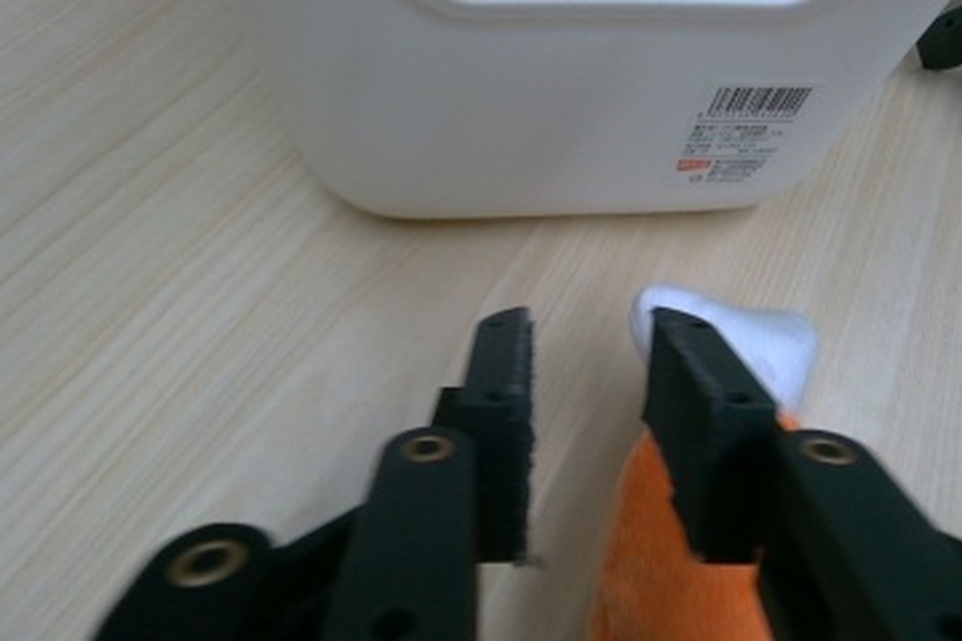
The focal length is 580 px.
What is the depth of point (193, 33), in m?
0.222
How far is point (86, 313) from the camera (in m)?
0.172
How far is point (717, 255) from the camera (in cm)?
19.5
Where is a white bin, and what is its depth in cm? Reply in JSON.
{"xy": [479, 108], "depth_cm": 14.0}
